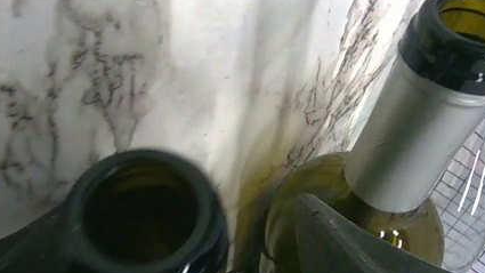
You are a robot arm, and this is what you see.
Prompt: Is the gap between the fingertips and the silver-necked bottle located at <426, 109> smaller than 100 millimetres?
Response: Yep.

